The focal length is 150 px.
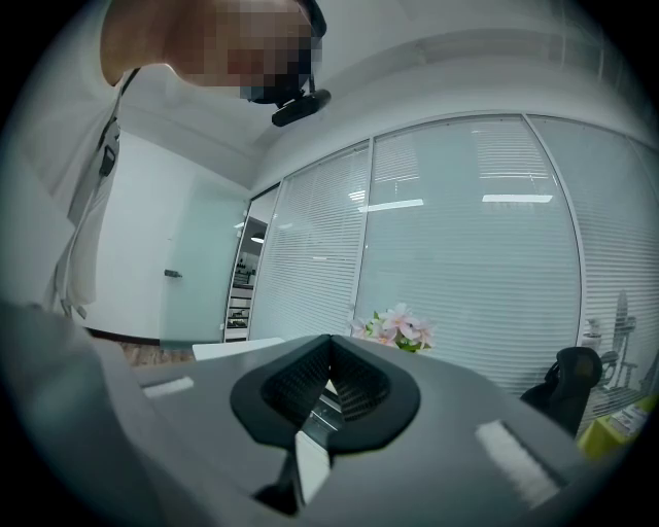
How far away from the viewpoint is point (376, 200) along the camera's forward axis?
88.0cm

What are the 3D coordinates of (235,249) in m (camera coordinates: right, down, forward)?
(-1.452, -0.164, 2.162)

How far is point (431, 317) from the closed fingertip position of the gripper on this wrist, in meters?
0.66

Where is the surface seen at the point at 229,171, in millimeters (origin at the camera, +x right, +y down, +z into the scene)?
(-1636, -1442, 2055)

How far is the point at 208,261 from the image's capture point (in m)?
1.88

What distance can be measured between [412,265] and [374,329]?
501 mm

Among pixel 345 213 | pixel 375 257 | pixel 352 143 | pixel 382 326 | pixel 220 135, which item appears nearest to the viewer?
pixel 382 326

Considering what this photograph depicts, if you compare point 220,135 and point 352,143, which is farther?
point 220,135

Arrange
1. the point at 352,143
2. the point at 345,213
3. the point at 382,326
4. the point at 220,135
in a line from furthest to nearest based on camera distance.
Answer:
the point at 220,135 > the point at 352,143 > the point at 345,213 > the point at 382,326

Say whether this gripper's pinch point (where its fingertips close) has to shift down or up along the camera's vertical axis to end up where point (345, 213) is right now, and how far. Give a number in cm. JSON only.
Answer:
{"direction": "up", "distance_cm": 36.8}

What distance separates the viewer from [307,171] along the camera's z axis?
147.6 cm

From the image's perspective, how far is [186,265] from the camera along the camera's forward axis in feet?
5.42

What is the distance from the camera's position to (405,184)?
2.570 ft

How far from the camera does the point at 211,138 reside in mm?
1753

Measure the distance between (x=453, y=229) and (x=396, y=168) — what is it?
519 mm

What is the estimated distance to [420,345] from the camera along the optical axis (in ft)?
0.80

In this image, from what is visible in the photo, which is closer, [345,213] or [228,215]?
[345,213]

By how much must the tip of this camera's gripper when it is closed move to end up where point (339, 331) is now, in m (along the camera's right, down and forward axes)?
(0.058, 0.351, 0.722)

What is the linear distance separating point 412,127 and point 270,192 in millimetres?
1874

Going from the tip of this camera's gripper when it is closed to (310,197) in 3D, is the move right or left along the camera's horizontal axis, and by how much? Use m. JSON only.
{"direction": "left", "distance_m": 0.169}

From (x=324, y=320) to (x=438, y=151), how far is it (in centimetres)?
122.1

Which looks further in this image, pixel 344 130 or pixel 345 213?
pixel 344 130

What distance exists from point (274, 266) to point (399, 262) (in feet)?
3.58

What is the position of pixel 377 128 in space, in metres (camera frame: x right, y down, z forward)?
(0.383, -1.074, 1.009)

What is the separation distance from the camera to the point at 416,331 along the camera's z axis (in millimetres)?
252

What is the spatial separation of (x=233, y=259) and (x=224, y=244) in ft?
0.86

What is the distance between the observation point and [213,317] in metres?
1.89
